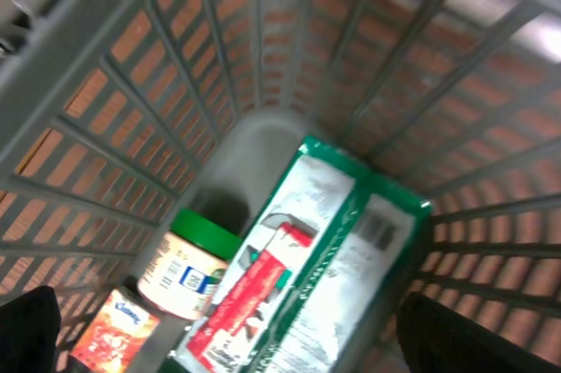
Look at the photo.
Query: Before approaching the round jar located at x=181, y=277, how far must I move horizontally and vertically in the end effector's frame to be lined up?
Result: 4.1 cm left; 11.8 cm down.
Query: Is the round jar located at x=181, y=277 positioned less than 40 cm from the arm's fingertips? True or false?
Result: True.
